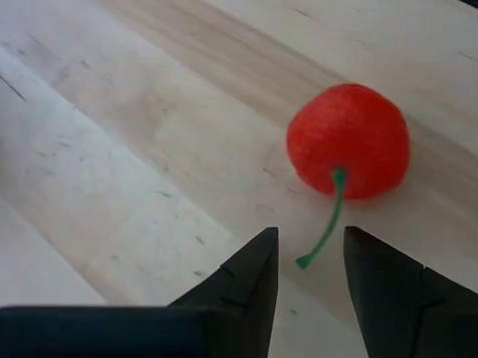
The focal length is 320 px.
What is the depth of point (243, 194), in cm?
12.2
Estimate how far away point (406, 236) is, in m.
0.112
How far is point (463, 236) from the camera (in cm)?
11.1
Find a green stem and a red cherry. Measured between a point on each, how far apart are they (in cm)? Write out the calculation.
Green stem: pixel (339, 177), depth ≈ 10.1 cm
Red cherry: pixel (348, 134), depth ≈ 9.4 cm
Offset in the image plane ≈ 1.3 cm
Depth offset = 10.1 - 9.4 = 0.7 cm
Distance = √(offset in the image plane² + depth offset²) = √(1.3² + 0.7²) = 1.5 cm
